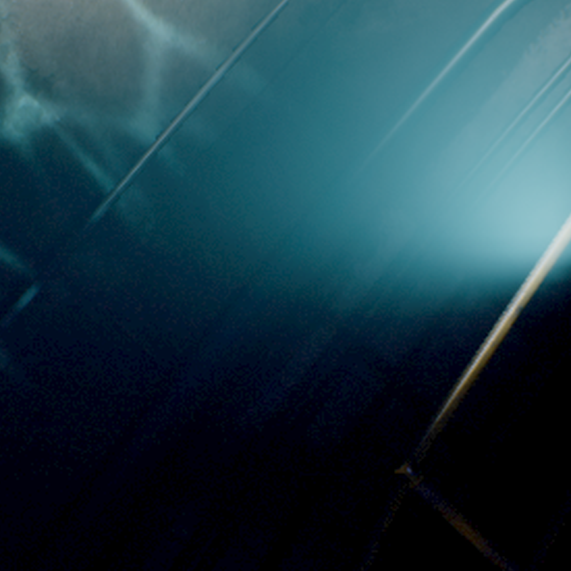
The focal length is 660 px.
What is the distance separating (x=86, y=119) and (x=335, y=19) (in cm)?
143

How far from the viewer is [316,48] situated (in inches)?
137

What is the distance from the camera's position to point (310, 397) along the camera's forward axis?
3.29 metres

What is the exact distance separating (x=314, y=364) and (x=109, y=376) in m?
1.02

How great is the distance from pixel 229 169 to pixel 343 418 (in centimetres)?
135

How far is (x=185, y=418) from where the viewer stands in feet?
9.76

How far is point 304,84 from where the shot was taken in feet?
11.4

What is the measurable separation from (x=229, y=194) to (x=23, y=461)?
1.55 meters

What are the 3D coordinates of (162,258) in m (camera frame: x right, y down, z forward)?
(-0.57, -0.11, 3.04)

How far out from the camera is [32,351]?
2.61 m

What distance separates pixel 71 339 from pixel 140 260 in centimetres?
48

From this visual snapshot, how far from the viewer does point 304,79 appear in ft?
11.4

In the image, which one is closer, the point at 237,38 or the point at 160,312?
the point at 160,312

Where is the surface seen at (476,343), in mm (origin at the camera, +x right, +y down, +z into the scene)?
(1029, 338, 3759)

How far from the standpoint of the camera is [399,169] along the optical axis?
369 cm

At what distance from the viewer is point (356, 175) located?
135 inches

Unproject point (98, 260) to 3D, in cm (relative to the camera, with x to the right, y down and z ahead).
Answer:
(-82, -10, 287)

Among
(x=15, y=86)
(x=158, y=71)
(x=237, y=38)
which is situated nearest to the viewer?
(x=15, y=86)

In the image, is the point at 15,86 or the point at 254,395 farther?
the point at 254,395

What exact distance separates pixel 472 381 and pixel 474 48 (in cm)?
234

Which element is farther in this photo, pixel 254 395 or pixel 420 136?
pixel 420 136

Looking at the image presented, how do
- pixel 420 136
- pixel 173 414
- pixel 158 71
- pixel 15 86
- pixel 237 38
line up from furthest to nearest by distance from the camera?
1. pixel 420 136
2. pixel 237 38
3. pixel 158 71
4. pixel 173 414
5. pixel 15 86

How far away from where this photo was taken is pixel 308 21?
11.3 ft
